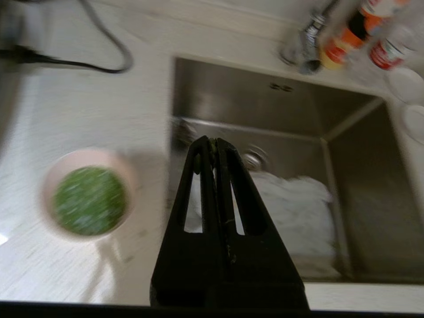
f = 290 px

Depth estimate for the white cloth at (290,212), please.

around 72.5 cm

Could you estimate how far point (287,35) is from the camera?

around 62.7 cm

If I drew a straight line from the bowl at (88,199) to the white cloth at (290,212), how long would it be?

around 50.7 cm

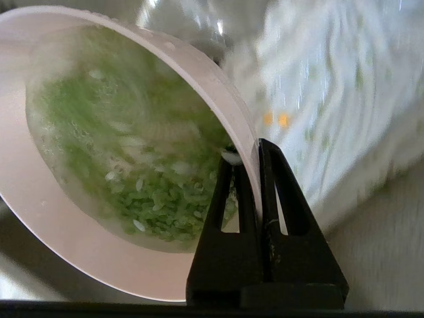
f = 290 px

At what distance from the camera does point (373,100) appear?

around 34.0 cm

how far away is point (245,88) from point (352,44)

around 13.4 cm

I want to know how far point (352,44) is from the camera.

around 31.8 cm

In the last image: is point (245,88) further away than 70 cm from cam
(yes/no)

no

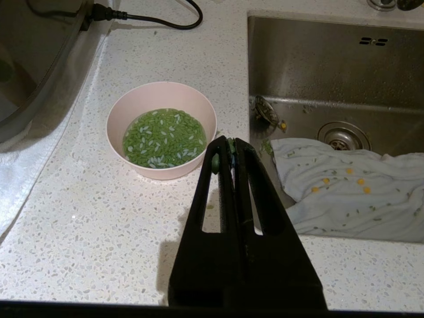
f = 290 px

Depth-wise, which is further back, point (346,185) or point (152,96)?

point (346,185)

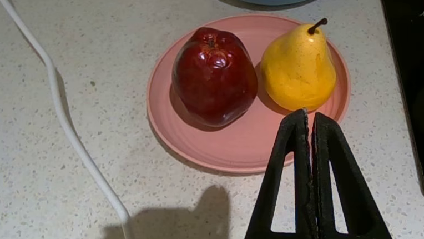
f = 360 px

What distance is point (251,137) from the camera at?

around 34.6 cm

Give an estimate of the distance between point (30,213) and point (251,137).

around 20.6 cm

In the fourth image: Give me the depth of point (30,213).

around 34.1 cm

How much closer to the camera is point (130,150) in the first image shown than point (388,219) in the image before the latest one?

10.6 cm

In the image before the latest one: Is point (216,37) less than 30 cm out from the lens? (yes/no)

no

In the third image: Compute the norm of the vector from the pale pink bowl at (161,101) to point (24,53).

around 14.8 cm

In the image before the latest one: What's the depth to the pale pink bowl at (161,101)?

around 35.1 cm

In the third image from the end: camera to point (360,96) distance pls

around 34.0 cm

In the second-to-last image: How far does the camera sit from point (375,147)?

around 62.5 cm

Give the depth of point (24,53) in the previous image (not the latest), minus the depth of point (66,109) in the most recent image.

-15.5 cm

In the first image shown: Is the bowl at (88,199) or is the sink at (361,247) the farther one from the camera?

the sink

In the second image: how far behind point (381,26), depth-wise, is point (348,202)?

around 6.0 cm

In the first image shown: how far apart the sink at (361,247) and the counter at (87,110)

around 67.8 cm

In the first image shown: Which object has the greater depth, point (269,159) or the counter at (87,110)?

point (269,159)

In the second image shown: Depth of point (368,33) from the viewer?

around 31.2 cm

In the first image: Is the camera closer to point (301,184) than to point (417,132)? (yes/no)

no

